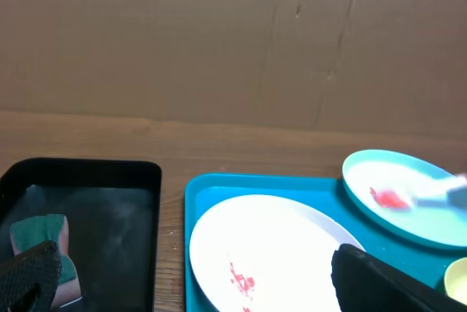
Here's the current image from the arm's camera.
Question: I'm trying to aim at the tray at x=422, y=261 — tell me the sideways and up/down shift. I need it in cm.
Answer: right: 25.6, down: 17.4

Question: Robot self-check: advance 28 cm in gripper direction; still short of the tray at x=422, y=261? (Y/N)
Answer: N.

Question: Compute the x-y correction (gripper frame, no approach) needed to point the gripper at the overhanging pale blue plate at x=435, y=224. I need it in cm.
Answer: right: 31.2, down: 16.9

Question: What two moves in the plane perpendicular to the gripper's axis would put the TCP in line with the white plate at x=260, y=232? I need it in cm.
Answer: right: 7.3, down: 15.2

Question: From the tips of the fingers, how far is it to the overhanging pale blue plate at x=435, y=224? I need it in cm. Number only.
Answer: 41.7

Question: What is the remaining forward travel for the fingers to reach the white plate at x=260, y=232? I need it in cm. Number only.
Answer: 18.5

